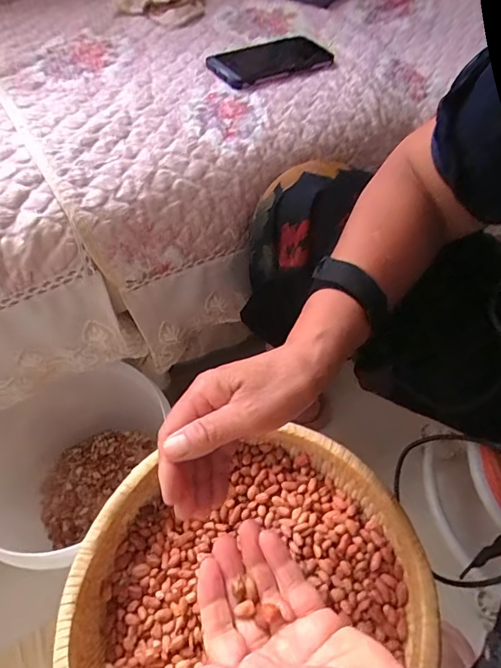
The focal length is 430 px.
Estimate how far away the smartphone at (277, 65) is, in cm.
56.4
